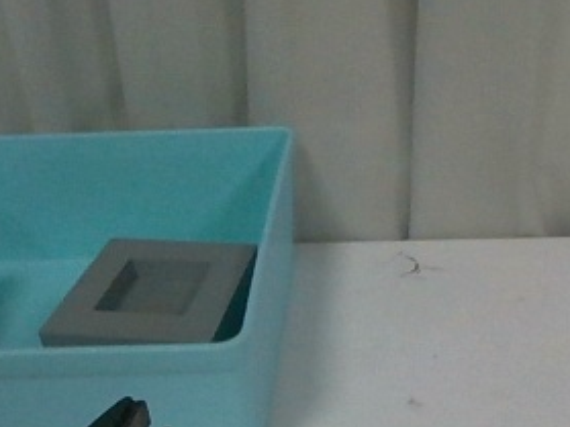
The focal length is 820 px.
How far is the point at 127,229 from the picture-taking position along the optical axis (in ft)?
2.00

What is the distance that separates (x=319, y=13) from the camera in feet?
1.72

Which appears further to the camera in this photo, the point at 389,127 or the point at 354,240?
the point at 354,240

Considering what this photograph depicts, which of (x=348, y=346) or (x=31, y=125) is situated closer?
(x=348, y=346)

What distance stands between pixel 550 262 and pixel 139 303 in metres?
0.30

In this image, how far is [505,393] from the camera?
18.32 inches

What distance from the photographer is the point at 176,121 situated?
1.898ft

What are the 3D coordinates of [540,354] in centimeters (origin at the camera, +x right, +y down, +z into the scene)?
(15.8, 8.8, 49.0)

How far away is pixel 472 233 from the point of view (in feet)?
1.99

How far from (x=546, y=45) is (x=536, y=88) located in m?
0.03

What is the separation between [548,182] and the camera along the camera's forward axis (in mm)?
580

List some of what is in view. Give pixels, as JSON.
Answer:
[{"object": "box", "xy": [31, 417]}]

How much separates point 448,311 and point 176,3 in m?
0.27

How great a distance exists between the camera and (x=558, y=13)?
504 mm

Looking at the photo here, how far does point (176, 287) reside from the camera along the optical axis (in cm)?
45.9

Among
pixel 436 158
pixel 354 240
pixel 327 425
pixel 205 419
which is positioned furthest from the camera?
pixel 354 240

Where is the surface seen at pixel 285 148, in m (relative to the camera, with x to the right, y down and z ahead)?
(0.001, -0.043, 0.536)

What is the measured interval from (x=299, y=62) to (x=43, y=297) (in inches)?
9.57
